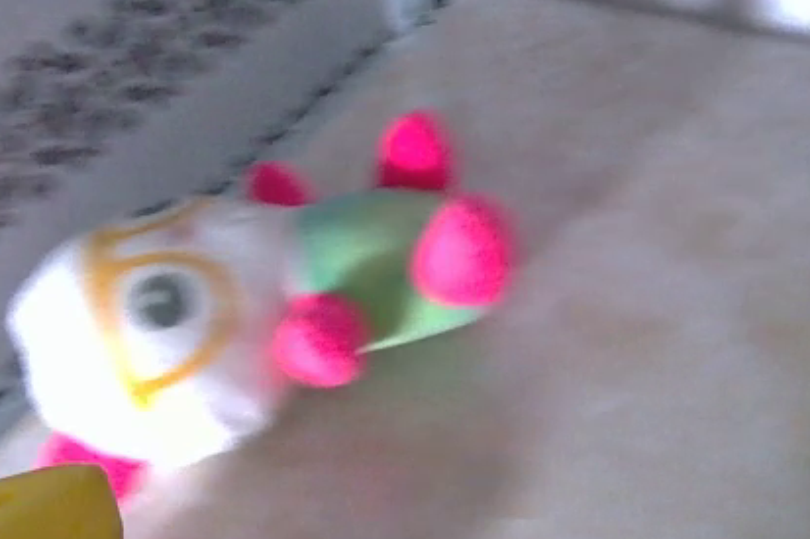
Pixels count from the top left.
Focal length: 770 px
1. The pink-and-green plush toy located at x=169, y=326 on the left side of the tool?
yep
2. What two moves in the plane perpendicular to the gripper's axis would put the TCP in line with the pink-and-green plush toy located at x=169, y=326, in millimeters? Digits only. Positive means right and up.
(-117, -78)
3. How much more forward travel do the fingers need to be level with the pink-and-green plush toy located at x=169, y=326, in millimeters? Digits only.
160
